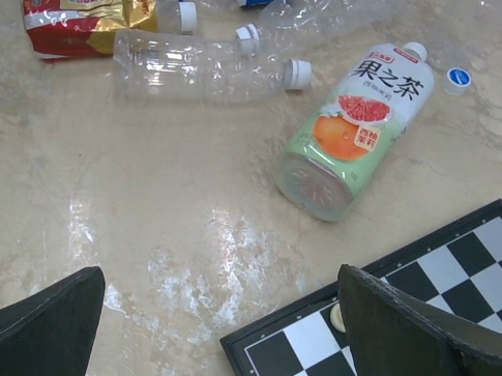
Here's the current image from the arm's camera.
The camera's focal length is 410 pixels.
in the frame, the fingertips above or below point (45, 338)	Above.
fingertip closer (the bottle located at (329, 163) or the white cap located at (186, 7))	The bottle.
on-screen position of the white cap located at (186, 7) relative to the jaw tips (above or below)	Above.
